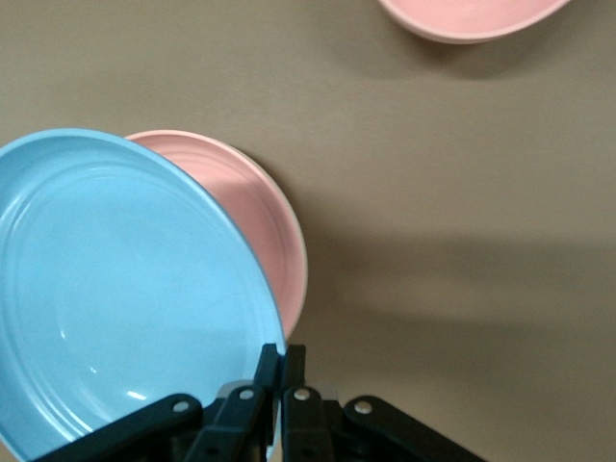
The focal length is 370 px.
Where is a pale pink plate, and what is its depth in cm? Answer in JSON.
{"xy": [269, 222], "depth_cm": 27.6}
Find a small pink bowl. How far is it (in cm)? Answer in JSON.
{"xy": [473, 14], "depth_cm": 23.0}
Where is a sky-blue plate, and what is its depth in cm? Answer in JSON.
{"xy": [116, 290], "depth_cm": 17.2}
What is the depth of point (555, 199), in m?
0.256
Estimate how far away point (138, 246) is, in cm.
16.7
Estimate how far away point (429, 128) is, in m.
0.262
